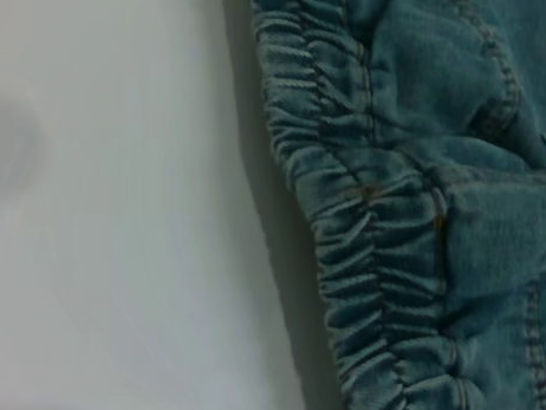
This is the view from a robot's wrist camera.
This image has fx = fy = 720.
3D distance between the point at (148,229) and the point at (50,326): 4 centimeters
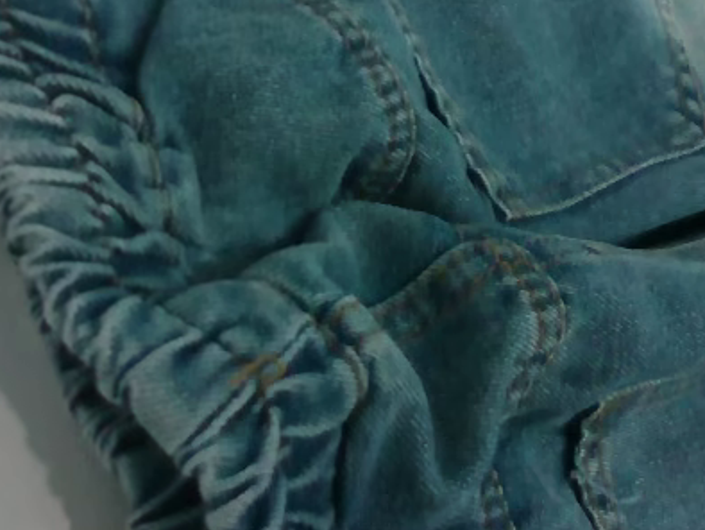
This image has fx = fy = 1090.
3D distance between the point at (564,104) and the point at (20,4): 15 centimeters
